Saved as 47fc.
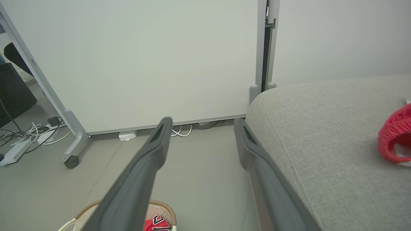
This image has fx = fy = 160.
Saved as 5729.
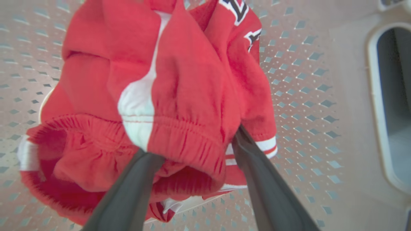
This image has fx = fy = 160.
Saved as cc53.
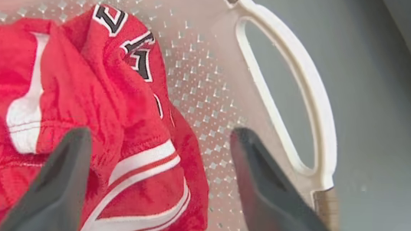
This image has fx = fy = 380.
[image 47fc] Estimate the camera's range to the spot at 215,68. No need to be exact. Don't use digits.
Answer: Sixty-eight centimetres
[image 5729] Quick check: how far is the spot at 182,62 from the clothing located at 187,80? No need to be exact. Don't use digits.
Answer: One centimetre
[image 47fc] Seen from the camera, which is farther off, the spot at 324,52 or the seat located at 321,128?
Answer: The spot at 324,52
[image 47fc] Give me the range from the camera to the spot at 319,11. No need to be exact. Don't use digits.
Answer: Fifty-five centimetres
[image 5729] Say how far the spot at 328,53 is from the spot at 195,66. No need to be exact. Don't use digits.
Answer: Ten centimetres
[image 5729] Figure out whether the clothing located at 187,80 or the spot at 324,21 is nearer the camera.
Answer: The clothing located at 187,80
